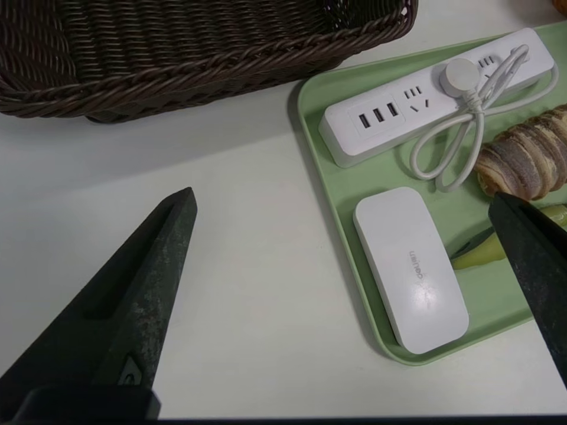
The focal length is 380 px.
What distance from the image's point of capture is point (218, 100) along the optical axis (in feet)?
1.15

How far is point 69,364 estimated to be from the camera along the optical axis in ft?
0.22

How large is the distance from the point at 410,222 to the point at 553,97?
0.751 feet

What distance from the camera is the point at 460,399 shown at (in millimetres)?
301

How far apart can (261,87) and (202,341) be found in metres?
0.22

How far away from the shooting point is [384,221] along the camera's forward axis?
0.991ft

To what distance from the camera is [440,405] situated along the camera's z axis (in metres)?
0.30

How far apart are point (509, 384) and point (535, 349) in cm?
4.0

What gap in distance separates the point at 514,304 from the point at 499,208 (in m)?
0.26

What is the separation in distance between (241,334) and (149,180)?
0.15 meters

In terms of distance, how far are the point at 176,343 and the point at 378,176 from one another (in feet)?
0.72

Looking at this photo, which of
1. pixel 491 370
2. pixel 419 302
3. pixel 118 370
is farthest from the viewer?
pixel 491 370

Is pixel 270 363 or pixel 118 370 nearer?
pixel 118 370

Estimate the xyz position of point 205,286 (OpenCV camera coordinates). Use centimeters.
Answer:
(-6.2, 6.0, 31.2)

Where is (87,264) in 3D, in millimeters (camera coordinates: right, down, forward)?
(-154, 41, 312)

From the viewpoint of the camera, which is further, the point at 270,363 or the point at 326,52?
the point at 270,363

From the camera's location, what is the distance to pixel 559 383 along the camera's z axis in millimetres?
308

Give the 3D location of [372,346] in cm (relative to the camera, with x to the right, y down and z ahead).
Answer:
(7.4, 11.0, 30.8)

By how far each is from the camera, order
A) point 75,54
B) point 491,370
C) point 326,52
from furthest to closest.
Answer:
point 75,54, point 491,370, point 326,52

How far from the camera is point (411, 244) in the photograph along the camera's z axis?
0.30m

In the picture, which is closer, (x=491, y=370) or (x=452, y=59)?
(x=491, y=370)

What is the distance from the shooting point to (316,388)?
0.30 metres

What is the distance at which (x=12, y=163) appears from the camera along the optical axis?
327 mm
